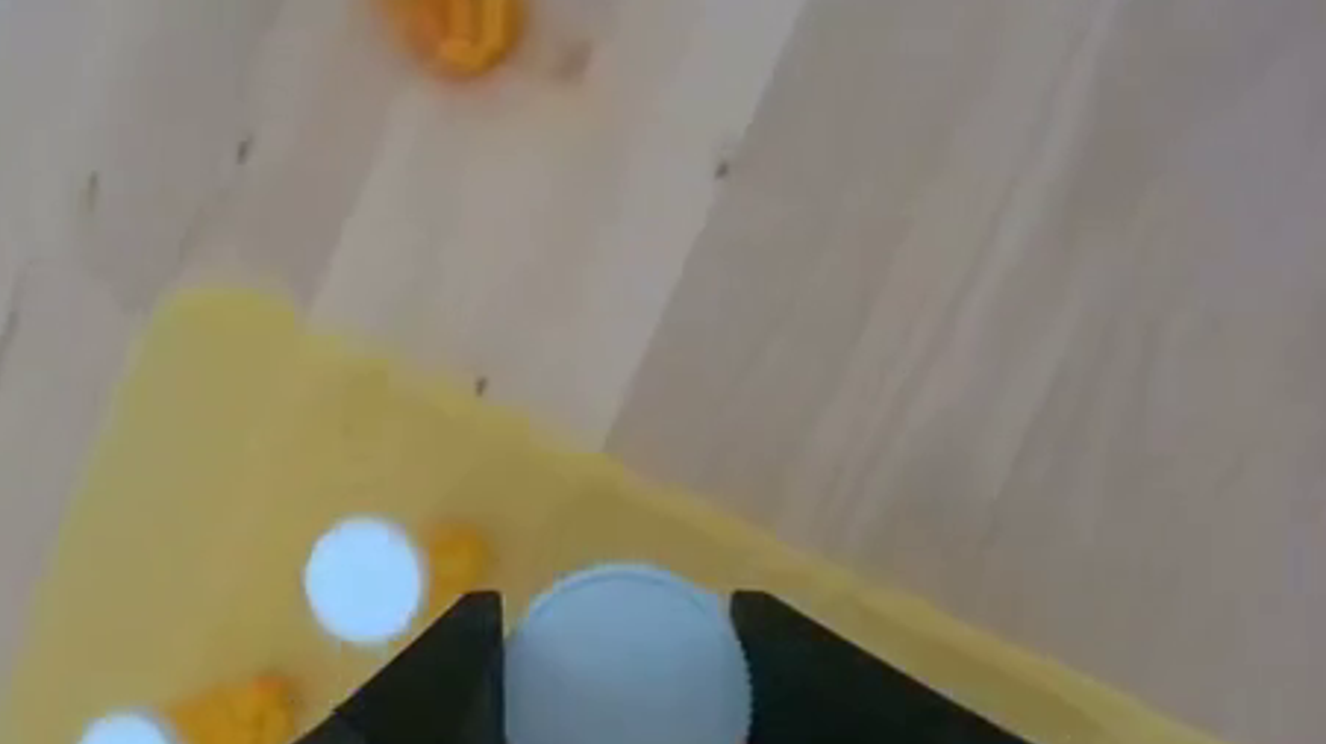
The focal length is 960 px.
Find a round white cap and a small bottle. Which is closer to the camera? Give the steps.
Round white cap: at (368, 571), depth ≈ 19.9 cm
Small bottle: at (474, 13), depth ≈ 25.1 cm
Depths: 19.9 < 25.1
Closer: round white cap
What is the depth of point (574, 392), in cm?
25.5
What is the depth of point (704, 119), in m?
0.249
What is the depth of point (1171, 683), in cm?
22.4
